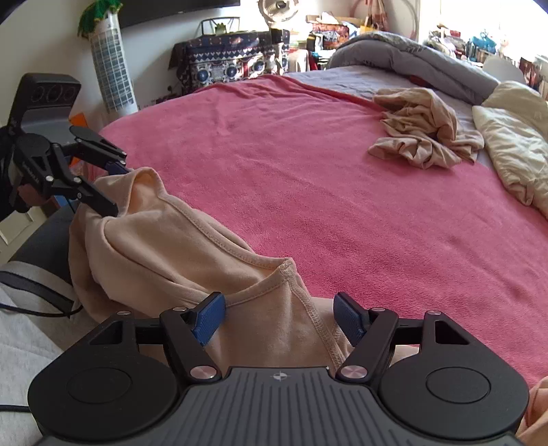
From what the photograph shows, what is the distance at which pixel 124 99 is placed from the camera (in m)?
1.037

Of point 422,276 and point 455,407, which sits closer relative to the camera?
point 455,407

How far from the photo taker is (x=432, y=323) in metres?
0.077

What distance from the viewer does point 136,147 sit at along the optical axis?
0.400 metres

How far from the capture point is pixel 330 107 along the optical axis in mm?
511

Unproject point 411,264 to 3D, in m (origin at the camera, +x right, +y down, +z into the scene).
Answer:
(0.128, 0.027, 0.226)

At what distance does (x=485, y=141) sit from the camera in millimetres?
439

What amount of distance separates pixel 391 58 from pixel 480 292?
104.9cm

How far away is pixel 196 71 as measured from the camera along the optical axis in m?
1.234

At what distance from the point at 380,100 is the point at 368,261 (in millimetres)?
472

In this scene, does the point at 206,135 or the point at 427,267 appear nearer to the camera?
the point at 427,267

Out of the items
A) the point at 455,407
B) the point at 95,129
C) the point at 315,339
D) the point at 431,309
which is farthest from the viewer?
the point at 95,129

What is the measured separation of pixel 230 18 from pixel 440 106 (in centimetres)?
172.4

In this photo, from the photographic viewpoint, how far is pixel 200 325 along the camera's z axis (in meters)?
0.097

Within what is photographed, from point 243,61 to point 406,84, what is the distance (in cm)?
108.8

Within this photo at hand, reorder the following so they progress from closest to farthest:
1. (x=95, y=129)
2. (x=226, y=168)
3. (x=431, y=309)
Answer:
(x=431, y=309) < (x=226, y=168) < (x=95, y=129)

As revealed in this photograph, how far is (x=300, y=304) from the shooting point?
0.452 feet

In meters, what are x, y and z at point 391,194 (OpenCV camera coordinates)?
(0.142, -0.054, 0.304)

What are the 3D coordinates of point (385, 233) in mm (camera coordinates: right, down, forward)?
(111, -3, 255)

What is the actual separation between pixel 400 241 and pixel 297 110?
1.239 ft

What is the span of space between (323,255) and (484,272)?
189mm

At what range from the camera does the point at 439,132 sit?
40.5cm
